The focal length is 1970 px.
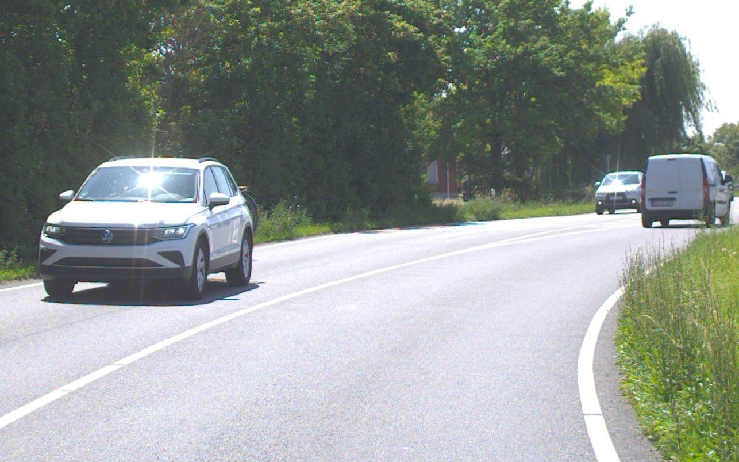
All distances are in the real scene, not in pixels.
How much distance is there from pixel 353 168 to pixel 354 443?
4117 centimetres

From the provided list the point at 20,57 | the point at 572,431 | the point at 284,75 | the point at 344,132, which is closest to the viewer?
the point at 572,431

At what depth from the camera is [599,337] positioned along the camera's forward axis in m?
18.9

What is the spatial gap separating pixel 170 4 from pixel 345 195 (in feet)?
54.8

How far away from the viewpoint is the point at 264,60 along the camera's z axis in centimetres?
4435

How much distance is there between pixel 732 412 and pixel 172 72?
96.9 feet

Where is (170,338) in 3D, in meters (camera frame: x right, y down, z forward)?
(-1.81, 0.97, 17.89)

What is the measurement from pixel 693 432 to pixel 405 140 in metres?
47.6

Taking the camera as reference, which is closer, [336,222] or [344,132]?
[336,222]

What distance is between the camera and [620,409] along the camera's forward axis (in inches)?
522

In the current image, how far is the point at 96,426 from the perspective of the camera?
1187 cm

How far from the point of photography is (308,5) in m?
46.6

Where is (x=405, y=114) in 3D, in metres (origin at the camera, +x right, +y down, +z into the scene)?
(1.08, -3.42, 58.24)

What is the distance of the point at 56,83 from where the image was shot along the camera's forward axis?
109ft

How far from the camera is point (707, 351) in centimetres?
1194

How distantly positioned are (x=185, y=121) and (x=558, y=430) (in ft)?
99.1

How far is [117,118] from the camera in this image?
35.9 meters

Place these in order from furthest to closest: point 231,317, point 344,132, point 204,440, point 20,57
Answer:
1. point 344,132
2. point 20,57
3. point 231,317
4. point 204,440

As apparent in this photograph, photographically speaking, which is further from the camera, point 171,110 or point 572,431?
point 171,110

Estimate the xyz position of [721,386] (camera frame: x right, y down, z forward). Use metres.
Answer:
(1.99, 0.87, 11.20)

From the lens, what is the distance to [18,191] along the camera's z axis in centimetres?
3075

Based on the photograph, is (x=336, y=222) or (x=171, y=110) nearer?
(x=171, y=110)

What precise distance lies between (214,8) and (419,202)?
1548 cm
